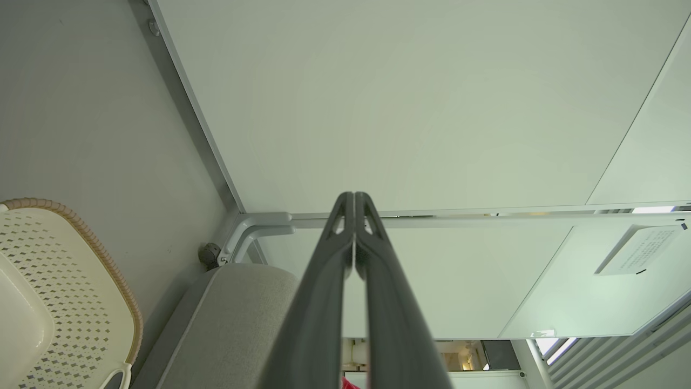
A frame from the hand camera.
From the lens, the surface at (211, 333) is about 56.1 centimeters away.
Along the camera's viewing axis, the surface at (295, 244) is 99.2 centimeters out.
From where the picture was taken, the surface at (547, 29) is about 53.2 centimeters away.
Seen from the camera, the surface at (622, 327) lies at a depth of 130.2 centimeters.
